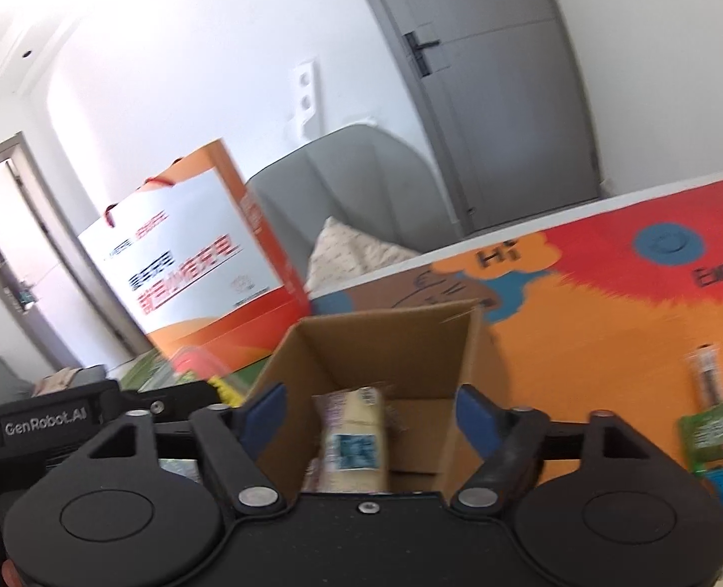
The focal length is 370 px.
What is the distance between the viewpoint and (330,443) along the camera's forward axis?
0.745 feet

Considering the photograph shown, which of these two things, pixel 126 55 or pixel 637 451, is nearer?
pixel 637 451

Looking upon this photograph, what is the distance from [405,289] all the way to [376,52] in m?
1.54

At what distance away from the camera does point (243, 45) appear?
59.82 inches

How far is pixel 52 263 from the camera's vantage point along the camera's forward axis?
211.5 cm

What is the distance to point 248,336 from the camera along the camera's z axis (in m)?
0.46

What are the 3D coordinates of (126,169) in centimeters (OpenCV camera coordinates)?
(-148.7, -78.9, 192.8)

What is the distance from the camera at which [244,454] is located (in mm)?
70

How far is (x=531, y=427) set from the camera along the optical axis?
8.1cm

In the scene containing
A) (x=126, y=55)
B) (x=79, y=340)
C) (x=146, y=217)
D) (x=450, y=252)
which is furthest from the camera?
(x=79, y=340)

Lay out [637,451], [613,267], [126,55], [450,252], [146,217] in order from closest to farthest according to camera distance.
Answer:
[637,451] → [613,267] → [146,217] → [450,252] → [126,55]

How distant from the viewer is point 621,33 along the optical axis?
85.6cm

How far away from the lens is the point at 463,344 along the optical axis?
25.8 cm

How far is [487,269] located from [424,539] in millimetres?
418

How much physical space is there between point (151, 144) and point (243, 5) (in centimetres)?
96.2

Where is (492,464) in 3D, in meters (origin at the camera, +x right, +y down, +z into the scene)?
(0.026, 0.034, 0.066)

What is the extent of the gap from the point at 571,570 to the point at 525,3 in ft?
6.58

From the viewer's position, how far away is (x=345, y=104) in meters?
1.68

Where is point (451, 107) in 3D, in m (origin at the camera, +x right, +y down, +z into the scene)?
(0.433, -0.907, 1.625)

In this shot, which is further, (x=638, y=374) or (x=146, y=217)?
(x=146, y=217)

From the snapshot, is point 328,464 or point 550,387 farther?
point 550,387

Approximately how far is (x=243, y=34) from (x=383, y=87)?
0.78 m

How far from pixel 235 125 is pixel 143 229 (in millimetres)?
1670
